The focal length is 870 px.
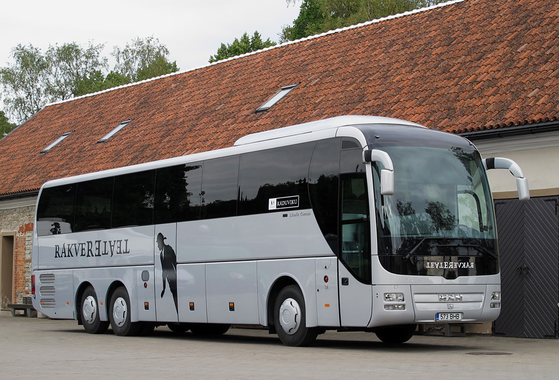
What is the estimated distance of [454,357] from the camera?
446 inches

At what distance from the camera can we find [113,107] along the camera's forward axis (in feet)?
105

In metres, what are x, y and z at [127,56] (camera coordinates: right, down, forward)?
(-10.71, -9.36, 61.28)

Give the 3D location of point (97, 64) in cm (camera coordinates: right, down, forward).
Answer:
(-1257, -870, 6038)

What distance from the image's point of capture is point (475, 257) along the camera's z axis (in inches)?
500

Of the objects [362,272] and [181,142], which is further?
[181,142]

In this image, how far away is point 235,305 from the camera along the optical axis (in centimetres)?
1477

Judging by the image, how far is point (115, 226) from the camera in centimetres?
1789

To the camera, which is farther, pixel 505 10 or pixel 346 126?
pixel 505 10

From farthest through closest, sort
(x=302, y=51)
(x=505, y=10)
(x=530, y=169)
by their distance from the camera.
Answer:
(x=302, y=51), (x=505, y=10), (x=530, y=169)

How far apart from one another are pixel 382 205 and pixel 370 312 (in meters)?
1.51

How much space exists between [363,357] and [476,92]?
7.83m

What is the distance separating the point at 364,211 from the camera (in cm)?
1239

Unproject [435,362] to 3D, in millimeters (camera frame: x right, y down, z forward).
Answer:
(1901, 2106, 10664)

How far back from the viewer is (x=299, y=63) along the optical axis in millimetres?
25375

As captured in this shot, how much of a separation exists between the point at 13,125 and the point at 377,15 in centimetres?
2975

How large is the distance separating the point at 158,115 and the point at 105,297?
10940mm

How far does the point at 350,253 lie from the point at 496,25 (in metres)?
9.68

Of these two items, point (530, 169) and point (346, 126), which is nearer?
point (346, 126)

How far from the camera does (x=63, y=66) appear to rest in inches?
2351

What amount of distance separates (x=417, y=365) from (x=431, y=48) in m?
12.1

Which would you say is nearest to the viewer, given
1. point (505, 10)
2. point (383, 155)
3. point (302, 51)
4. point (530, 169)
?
point (383, 155)

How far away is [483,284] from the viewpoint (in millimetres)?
12766
